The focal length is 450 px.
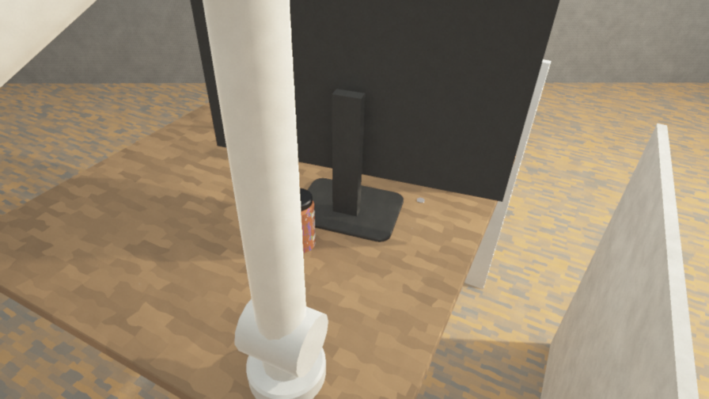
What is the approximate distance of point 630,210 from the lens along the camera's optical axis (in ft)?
3.28

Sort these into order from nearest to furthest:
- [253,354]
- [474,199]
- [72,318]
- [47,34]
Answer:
1. [47,34]
2. [253,354]
3. [72,318]
4. [474,199]

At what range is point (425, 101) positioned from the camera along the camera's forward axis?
788mm

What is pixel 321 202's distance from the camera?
0.99 m

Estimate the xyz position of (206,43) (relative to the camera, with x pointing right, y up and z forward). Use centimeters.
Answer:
(-28.3, 29.7, 85.4)

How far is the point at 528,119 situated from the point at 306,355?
98.9cm

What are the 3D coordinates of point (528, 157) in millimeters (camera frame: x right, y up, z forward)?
(962, 235, 2479)

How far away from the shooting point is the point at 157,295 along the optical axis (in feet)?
2.58

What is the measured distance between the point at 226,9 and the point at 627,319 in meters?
0.79

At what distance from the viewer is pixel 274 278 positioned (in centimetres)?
50.0

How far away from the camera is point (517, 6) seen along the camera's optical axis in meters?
0.66

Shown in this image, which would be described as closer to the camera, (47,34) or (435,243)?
(47,34)

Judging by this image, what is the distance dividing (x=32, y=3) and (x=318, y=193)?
85.4 cm

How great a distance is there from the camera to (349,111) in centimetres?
81.4

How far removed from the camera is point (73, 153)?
2388mm

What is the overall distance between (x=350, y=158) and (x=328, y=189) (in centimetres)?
17.4

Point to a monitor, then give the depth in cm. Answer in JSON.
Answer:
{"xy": [404, 98], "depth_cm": 79.6}

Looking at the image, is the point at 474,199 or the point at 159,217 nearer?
the point at 159,217
